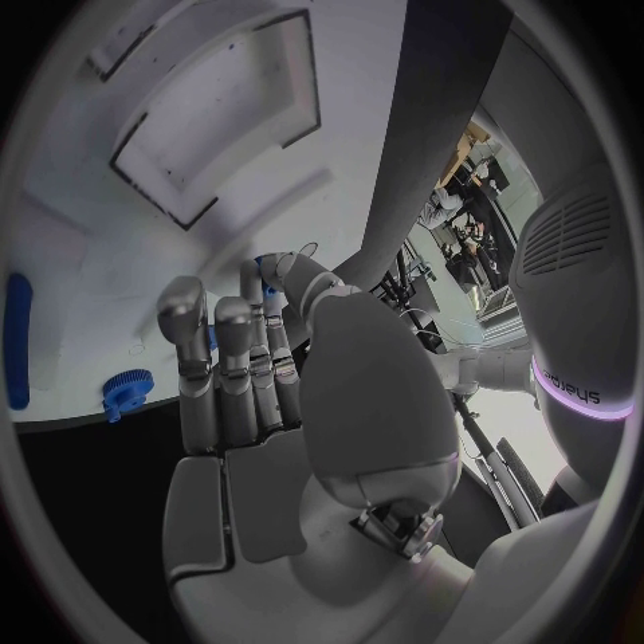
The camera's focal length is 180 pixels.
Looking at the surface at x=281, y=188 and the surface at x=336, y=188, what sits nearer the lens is the surface at x=281, y=188.
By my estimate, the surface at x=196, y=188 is 5.2 cm from the camera.
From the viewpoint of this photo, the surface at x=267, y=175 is 8.3 cm away.
